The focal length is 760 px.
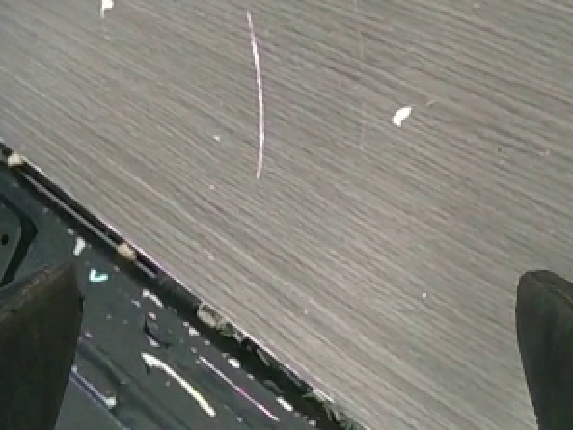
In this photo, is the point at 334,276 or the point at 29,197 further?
the point at 29,197

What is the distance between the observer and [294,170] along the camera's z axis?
0.330 meters

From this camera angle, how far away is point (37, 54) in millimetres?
430

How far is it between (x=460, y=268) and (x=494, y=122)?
0.187ft

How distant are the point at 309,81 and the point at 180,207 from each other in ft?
0.287

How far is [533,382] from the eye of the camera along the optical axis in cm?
13.9

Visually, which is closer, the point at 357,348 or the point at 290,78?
the point at 357,348

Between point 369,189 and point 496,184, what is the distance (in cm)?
5.3

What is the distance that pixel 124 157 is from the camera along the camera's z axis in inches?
15.20

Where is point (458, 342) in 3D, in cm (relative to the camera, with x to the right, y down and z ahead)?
(6.4, 4.7, 28.3)

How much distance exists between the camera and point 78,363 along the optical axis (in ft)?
1.266

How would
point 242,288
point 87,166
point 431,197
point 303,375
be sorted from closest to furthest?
point 431,197 < point 303,375 < point 242,288 < point 87,166

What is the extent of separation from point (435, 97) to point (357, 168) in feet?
0.141

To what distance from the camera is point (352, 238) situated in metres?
0.311

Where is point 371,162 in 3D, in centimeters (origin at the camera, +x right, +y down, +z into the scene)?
(3.5, -2.2, 31.0)

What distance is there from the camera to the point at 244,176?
1.129ft

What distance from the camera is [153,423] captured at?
35.6 cm

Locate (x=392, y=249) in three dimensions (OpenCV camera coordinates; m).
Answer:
(0.042, 0.014, 0.301)

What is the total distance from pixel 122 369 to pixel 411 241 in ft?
0.534

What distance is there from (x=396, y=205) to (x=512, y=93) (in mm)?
62

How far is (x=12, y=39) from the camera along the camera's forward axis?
17.53 inches

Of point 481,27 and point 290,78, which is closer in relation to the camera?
point 481,27

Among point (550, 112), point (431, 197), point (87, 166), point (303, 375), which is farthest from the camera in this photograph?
point (87, 166)
